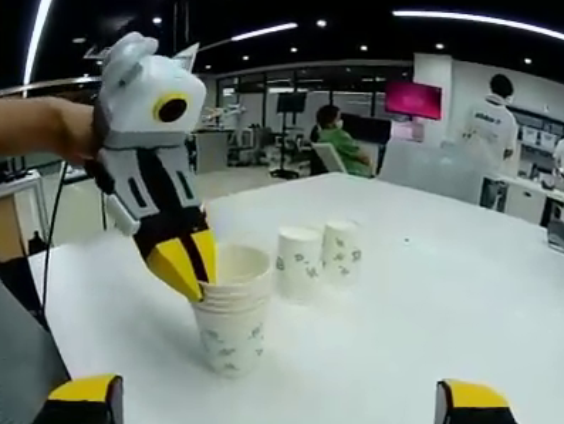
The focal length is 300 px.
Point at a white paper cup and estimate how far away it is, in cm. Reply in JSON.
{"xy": [229, 335], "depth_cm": 23.0}
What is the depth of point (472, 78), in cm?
363.5
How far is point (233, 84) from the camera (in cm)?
527.0
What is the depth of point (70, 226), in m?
2.462
